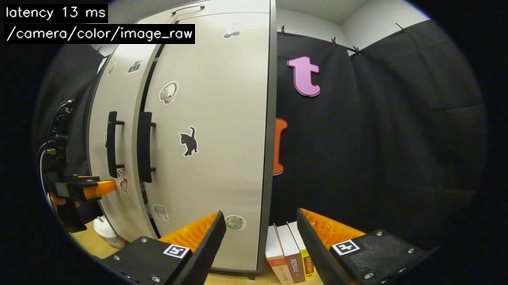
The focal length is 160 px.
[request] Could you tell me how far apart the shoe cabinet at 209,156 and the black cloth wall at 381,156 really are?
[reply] 0.83 metres.
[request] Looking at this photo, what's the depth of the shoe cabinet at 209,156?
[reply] 0.26 metres.
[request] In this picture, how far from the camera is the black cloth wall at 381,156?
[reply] 0.60 metres.
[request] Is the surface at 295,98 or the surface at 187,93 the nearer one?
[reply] The surface at 187,93.
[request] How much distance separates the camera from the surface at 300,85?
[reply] 0.73 metres.
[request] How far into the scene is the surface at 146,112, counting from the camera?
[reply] 0.21 metres.
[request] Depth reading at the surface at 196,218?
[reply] 0.26 metres.
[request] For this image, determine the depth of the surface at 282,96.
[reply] 0.73 metres.
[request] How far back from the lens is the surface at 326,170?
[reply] 0.78 metres.
